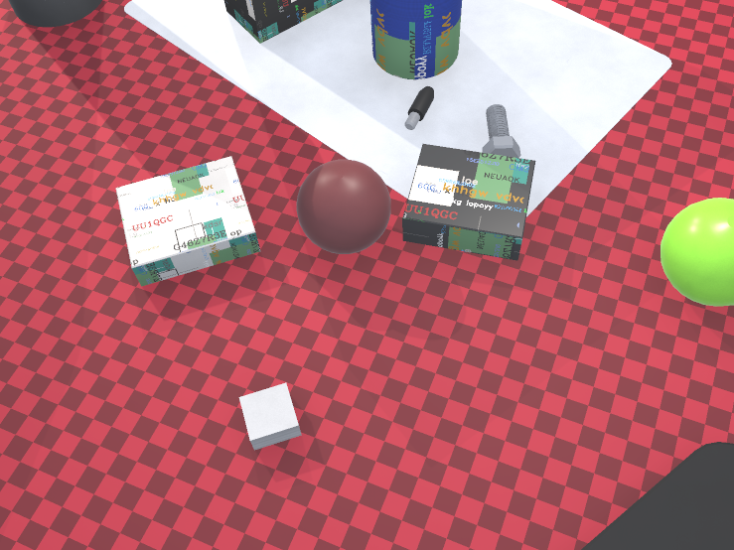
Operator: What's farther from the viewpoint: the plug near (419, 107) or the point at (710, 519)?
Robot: plug near (419, 107)
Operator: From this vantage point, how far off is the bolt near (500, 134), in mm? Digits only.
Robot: 604
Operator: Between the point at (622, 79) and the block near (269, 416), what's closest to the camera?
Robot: block near (269, 416)
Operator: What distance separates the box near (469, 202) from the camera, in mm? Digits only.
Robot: 558
